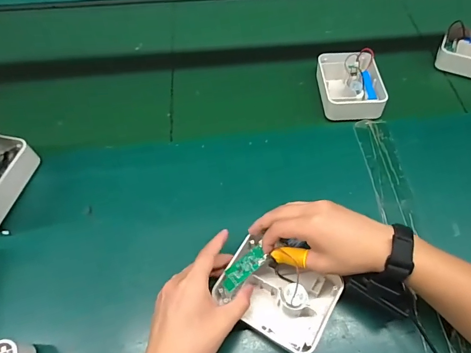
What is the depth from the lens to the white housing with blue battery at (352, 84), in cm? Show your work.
Edges: (352, 52), (352, 121)
Actual size across the line of sight ~ 11.8 cm
Apparent size = 121 - 52 = 69 px
Focal length ~ 360 px
Distance from the camera = focal length * actual size / apparent size = 360 * 11.8 / 69 = 61.6 cm
